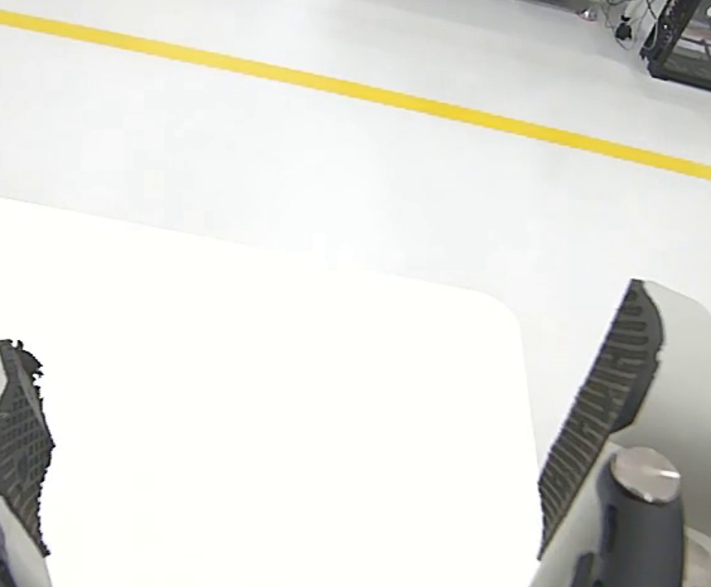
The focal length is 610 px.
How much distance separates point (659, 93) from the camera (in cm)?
234.8

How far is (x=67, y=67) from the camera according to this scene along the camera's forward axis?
1.796 m

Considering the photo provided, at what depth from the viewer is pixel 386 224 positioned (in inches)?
61.03

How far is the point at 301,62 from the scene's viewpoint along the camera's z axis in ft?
6.676

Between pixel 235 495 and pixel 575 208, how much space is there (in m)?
1.609

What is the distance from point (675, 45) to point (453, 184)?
135.6 cm

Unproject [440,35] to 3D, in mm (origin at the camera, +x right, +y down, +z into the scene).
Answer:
(314, -980, 2351)

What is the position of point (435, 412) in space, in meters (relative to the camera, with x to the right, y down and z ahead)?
(0.047, 0.075, 0.375)

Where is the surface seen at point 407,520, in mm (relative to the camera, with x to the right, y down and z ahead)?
(26, 123, 323)

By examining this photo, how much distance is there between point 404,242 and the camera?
1516mm

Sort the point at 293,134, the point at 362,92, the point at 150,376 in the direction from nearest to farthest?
the point at 150,376 < the point at 293,134 < the point at 362,92

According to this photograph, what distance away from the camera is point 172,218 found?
1445 mm

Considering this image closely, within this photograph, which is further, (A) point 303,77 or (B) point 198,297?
(A) point 303,77

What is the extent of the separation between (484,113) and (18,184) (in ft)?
4.547

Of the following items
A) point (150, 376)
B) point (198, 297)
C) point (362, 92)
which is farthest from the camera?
point (362, 92)

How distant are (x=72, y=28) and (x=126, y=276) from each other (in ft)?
6.302

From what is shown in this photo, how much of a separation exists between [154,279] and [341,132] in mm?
1455

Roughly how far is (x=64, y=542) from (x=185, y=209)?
125.7 cm

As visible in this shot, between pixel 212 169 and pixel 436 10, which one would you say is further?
pixel 436 10

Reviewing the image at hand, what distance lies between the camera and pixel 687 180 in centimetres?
194.3

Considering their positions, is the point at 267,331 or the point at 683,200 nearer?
the point at 267,331

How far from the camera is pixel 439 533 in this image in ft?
1.053

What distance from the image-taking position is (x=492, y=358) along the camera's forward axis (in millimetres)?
414
